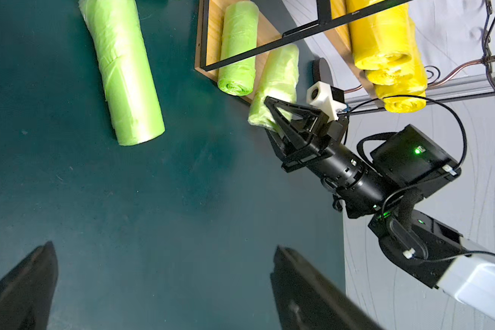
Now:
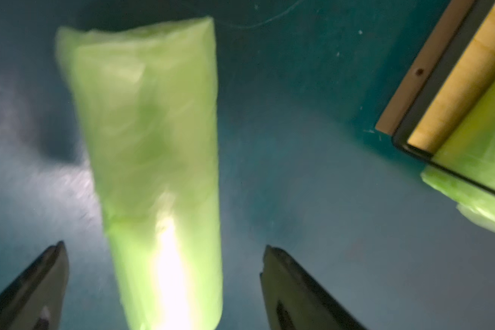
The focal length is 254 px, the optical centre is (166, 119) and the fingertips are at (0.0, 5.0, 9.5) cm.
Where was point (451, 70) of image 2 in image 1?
[206, 42]
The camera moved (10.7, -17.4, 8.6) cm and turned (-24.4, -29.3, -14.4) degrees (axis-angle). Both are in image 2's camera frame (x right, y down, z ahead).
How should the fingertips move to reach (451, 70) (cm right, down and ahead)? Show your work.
In image 1: (206, 42)
Lens distortion: small
With the camera's turn undone = (206, 42) rotated by (24.4, 29.3, 14.4) degrees = (467, -117)
Parallax in y = -117 - 70 = -187 px
Pixels from centre = -117 - 119 = -236 px
Depth = (focal length * move down - pixels from centre * move ahead) / parallax = (254 * (-17.4) - (-236) * 8.6) / (-187) = (-4419.6 - (-2029.6)) / (-187) = -2390 / (-187) = 12.8 cm
Right of the camera ~ 14.4 cm
Down from the camera ~ -2.3 cm
From the fingertips = (right, down, depth) - fingertips = (14.4, -2.3, 12.8) - (0.0, 5.0, 9.5) = (14.4, -7.3, 3.3) cm
Would the fingertips close on that exact spot? no
